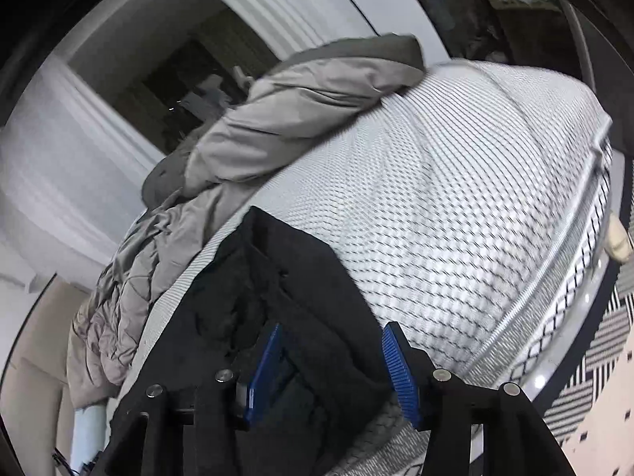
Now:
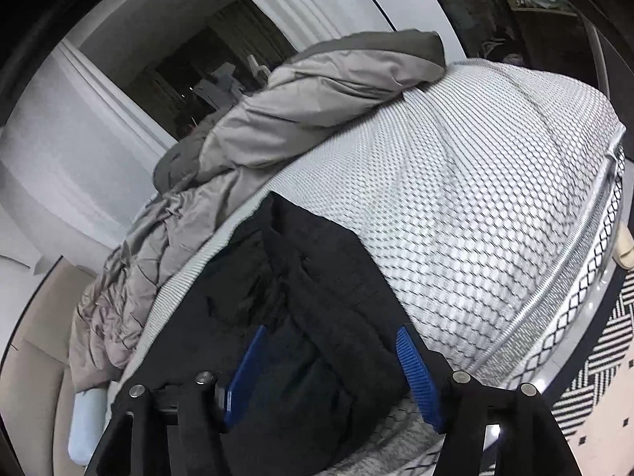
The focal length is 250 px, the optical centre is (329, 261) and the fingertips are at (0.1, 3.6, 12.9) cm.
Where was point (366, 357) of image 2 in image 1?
[341, 373]
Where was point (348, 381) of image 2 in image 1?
[323, 397]
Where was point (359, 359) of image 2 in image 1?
[334, 376]
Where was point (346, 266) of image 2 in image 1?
[322, 282]
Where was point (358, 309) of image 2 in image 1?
[334, 325]
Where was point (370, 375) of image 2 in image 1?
[345, 392]
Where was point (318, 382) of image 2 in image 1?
[296, 398]
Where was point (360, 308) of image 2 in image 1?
[336, 324]
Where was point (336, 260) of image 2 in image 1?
[312, 276]
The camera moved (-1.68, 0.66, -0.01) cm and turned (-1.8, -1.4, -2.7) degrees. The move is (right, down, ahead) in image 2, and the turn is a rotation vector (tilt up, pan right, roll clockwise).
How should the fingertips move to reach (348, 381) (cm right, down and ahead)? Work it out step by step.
In image 1: (323, 397)
Lens distortion: too large to triangulate
Estimated depth ~ 15.2 cm
Right of the camera ~ 1.3 cm
Down from the camera ~ 7.9 cm
From the fingertips = (right, down, depth) - fingertips = (1.3, 7.9, 15.2) - (0.1, 3.6, 12.9) = (1.2, 4.3, 2.3) cm
Between the fingers? no
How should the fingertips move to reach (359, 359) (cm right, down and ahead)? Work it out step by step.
In image 1: (334, 376)
Lens distortion: too large to triangulate
Estimated depth ~ 15.8 cm
Right of the camera ~ 2.1 cm
Down from the camera ~ 6.6 cm
From the fingertips = (right, down, depth) - fingertips = (2.1, 6.6, 15.8) - (0.1, 3.6, 12.9) = (2.0, 3.0, 2.9) cm
Between the fingers? no
